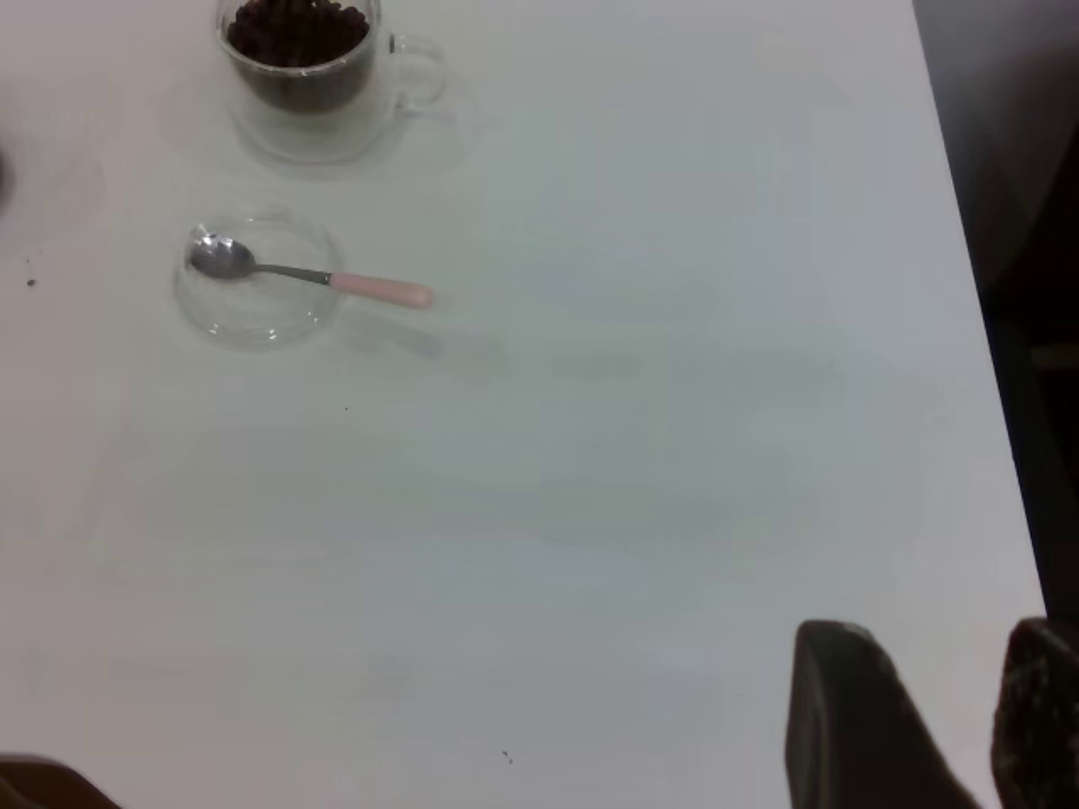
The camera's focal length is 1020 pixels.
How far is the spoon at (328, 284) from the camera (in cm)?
55.0
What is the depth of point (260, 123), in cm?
58.9
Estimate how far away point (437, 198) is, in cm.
58.9
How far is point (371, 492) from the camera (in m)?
0.50
